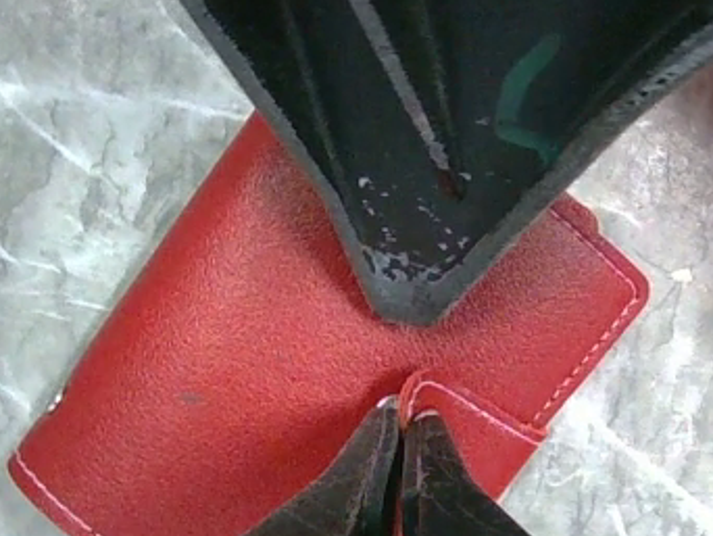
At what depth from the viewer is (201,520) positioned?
6.15 inches

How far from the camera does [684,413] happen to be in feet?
0.58

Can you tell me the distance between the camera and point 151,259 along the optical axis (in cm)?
16.1

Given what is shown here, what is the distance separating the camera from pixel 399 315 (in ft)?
0.47

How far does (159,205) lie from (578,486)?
0.11m

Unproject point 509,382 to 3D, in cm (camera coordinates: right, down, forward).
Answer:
(3.0, 2.2, 15.6)

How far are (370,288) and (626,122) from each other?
2.49 inches

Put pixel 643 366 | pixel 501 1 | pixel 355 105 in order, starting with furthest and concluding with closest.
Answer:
1. pixel 643 366
2. pixel 355 105
3. pixel 501 1

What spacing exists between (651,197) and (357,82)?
0.279ft

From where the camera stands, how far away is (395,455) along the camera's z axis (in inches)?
4.78

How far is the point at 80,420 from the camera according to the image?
154 millimetres

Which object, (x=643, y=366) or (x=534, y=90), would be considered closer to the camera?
(x=534, y=90)

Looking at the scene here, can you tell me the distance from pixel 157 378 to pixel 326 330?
32 millimetres

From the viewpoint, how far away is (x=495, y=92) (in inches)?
4.07

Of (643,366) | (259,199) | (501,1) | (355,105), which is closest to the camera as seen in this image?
(501,1)

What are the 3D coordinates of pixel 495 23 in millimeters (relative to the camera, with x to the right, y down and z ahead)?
(17, -29, 98)

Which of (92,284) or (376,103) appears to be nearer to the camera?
(376,103)

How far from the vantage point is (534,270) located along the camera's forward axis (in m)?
0.15

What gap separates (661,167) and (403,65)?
0.304ft

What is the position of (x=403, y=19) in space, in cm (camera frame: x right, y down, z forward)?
(0.6, -2.9, 9.9)

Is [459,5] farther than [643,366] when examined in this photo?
No

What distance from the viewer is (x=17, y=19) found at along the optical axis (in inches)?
6.45

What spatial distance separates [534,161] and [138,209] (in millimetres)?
90
